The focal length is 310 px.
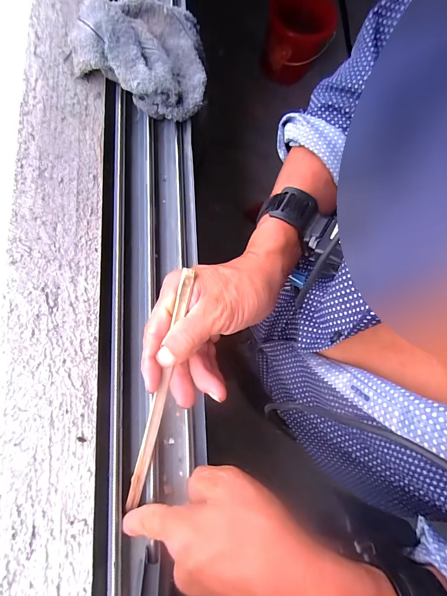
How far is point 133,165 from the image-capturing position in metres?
0.364

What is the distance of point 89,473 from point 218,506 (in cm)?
14.5

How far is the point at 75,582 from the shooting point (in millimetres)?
284

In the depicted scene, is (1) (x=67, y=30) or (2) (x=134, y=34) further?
(1) (x=67, y=30)

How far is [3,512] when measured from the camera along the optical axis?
281 mm

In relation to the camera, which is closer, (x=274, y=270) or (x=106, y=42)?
(x=274, y=270)

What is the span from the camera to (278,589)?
0.204 metres

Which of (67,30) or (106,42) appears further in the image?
(67,30)

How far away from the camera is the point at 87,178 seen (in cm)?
35.1

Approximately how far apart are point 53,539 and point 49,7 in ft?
2.080

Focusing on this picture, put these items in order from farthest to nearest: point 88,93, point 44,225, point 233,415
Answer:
point 233,415 → point 88,93 → point 44,225

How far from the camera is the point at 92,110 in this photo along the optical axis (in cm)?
36.8

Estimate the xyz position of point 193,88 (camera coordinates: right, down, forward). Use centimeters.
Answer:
(-3.6, -25.0, 35.6)

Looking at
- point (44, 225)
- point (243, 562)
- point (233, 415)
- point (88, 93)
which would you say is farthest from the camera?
point (233, 415)

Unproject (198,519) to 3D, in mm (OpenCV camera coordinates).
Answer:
(-18, 152, 223)

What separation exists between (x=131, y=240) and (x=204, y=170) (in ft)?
4.100

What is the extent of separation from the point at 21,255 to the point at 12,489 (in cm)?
22.8

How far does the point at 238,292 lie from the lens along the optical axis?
0.799 ft

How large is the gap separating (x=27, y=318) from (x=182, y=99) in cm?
29.4

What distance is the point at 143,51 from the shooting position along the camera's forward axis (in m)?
0.333

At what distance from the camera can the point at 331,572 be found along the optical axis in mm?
206

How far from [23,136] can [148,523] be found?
16.71 inches

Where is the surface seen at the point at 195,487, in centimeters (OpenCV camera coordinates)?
(-2.3, 14.7, 25.1)
